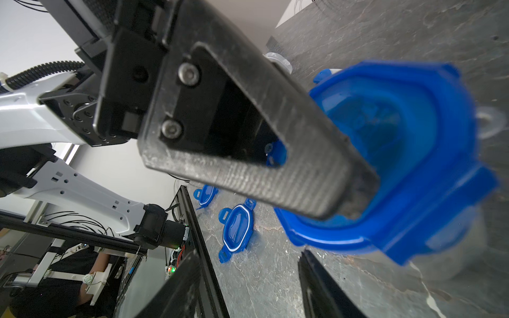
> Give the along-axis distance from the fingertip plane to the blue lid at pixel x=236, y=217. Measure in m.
0.213 m
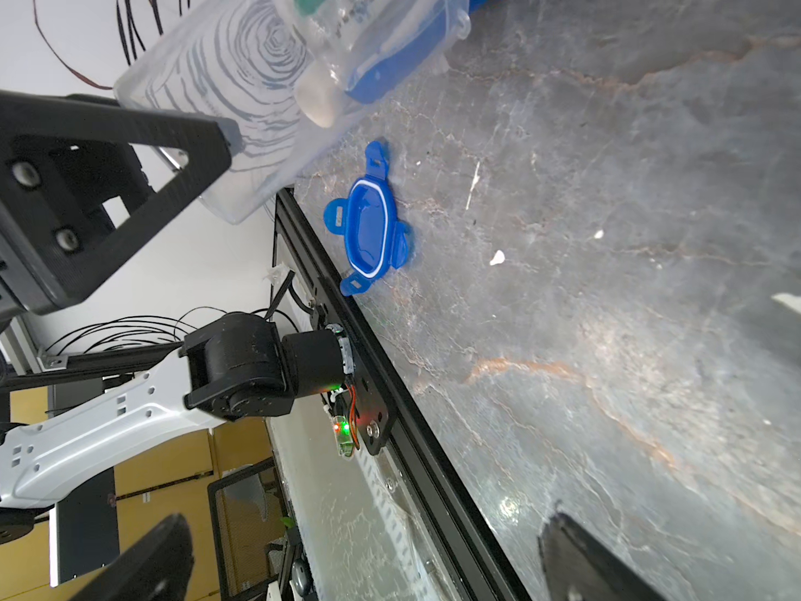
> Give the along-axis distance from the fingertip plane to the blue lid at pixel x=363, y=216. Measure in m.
0.281 m
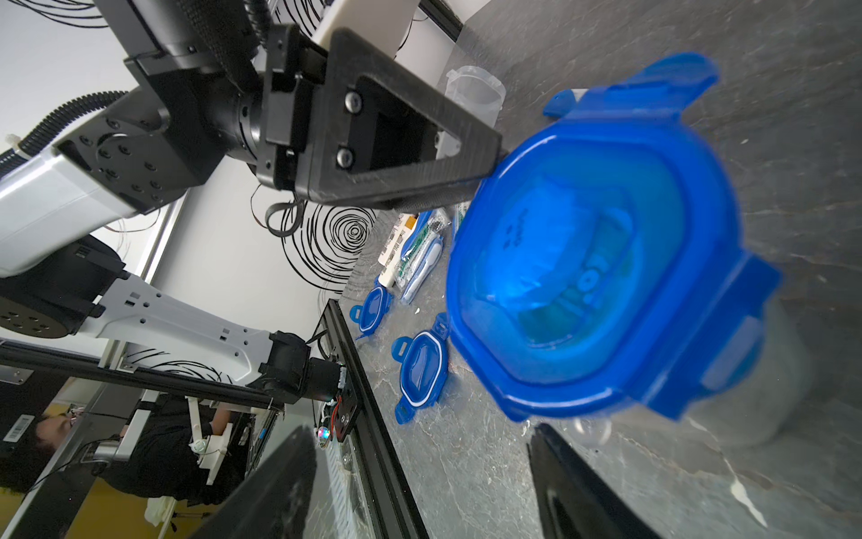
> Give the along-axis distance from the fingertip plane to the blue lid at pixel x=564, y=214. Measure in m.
0.023 m
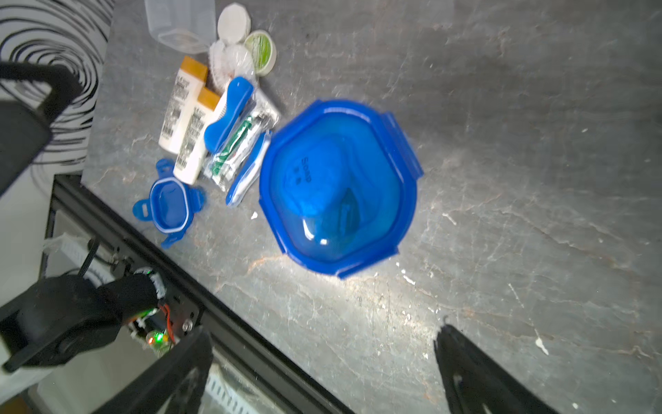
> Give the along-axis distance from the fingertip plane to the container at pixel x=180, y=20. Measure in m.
0.263 m
